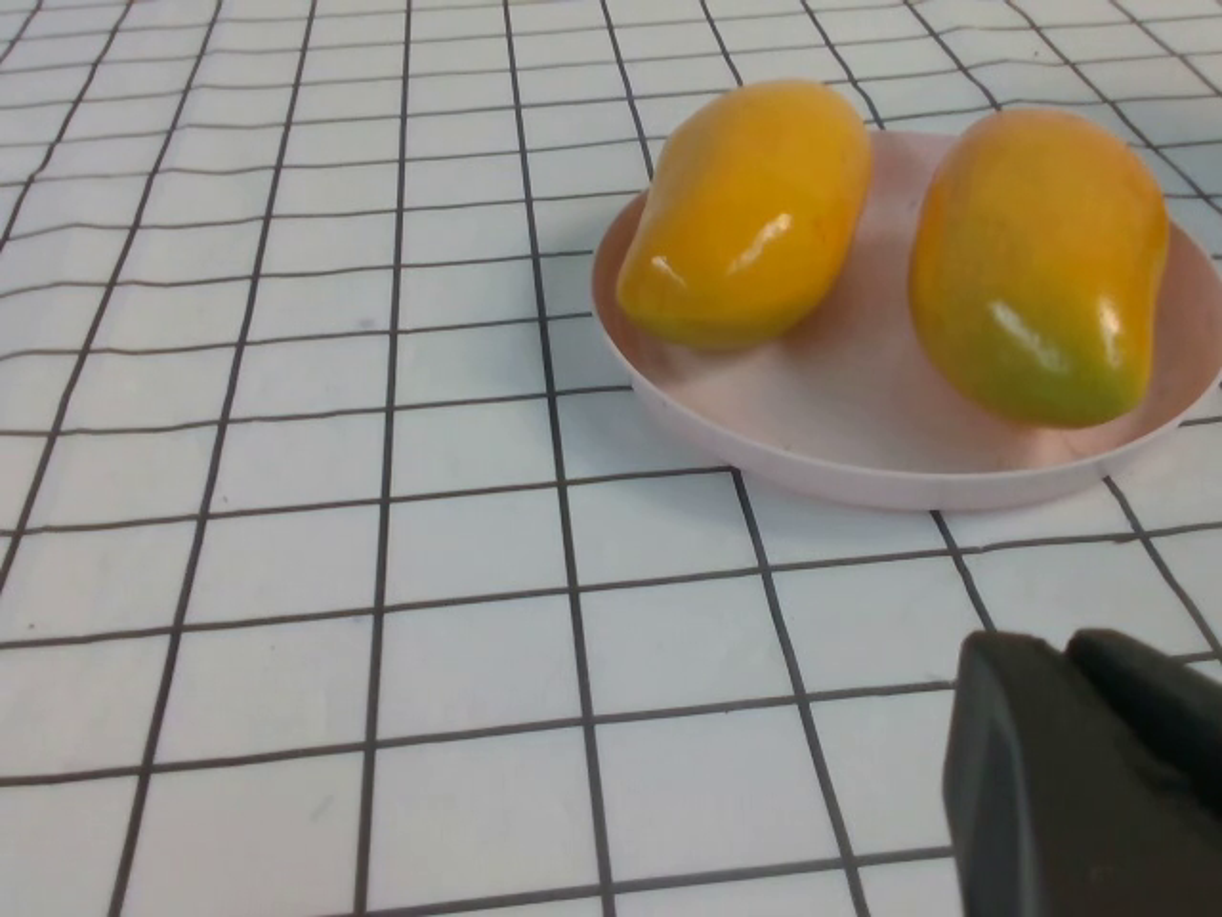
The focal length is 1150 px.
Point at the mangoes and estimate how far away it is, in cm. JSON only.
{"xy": [745, 213], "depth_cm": 31.7}
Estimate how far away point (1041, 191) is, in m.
0.30
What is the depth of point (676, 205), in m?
0.32
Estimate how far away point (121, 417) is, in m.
0.35
